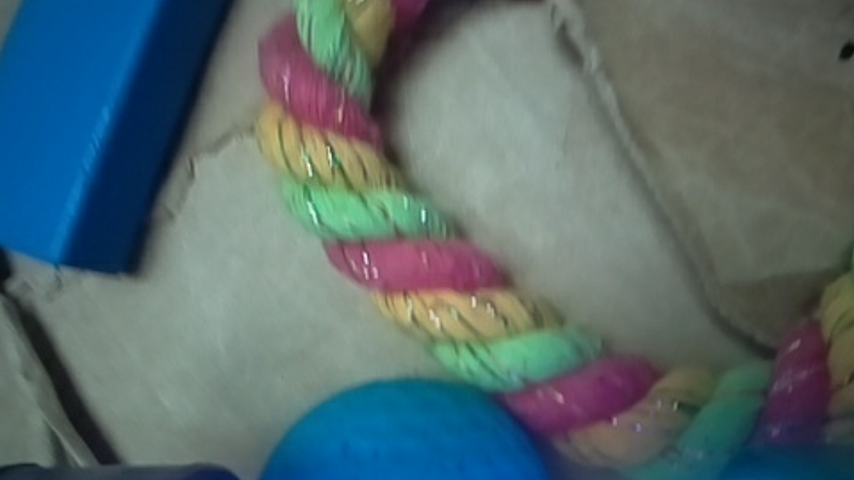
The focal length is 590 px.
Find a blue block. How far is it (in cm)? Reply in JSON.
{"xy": [77, 124], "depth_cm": 9.0}
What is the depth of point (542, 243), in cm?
9.7
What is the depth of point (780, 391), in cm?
7.7
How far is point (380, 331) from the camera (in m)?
0.099
